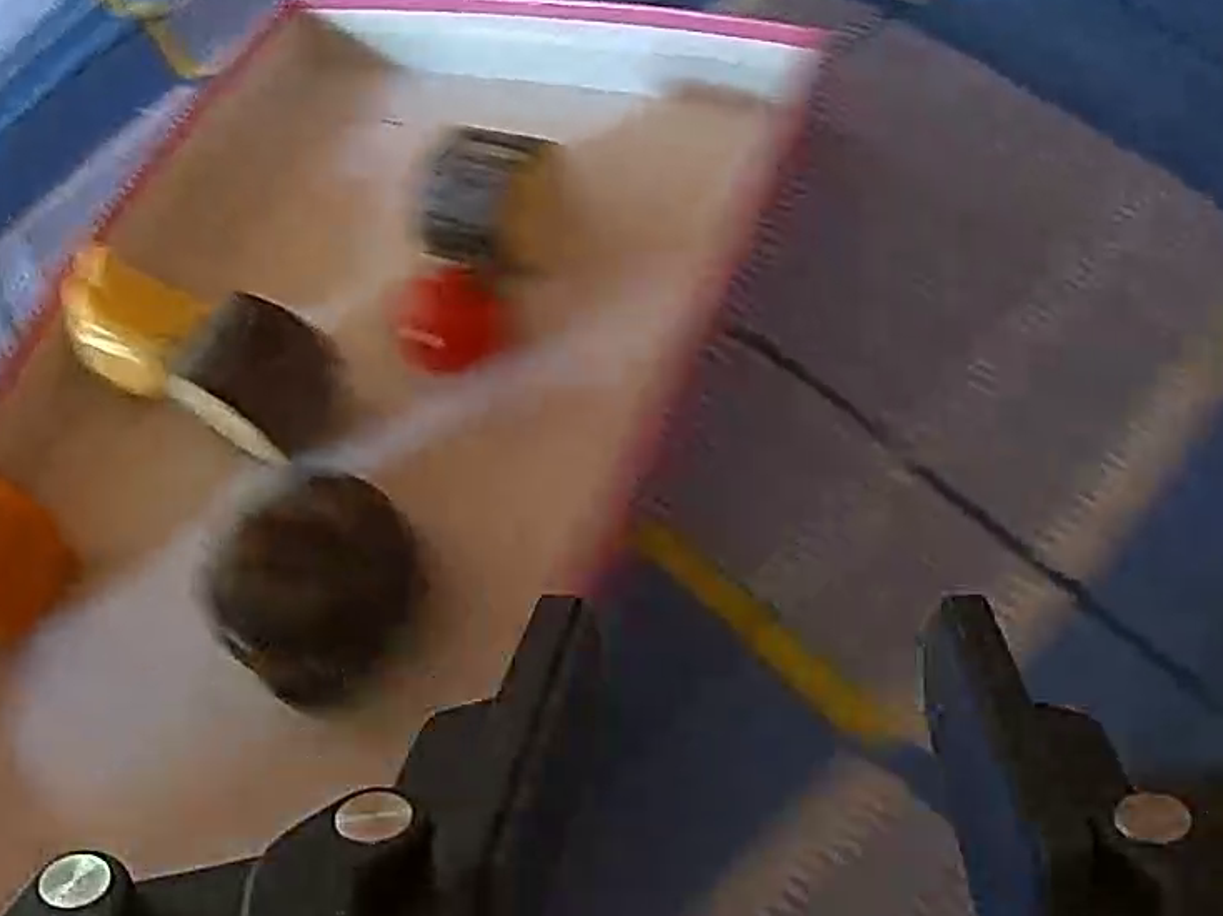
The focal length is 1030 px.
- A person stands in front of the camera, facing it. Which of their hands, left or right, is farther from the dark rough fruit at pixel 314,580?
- left
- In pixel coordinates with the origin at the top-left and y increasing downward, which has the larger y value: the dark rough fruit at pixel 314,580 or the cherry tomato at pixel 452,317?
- the dark rough fruit
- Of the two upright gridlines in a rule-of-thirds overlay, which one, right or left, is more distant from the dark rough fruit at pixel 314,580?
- right
